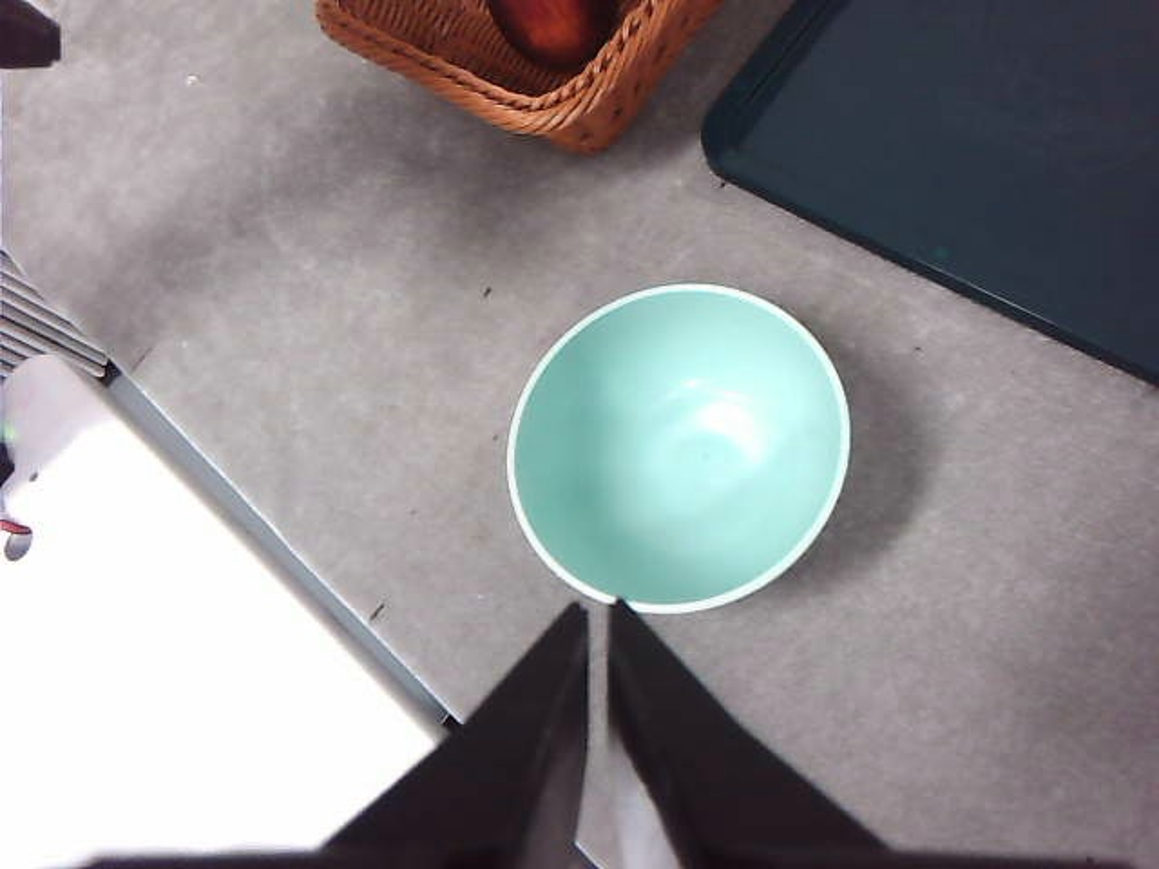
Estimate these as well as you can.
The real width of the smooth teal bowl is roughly 121 millimeters.
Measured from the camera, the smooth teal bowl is 337 millimeters away.
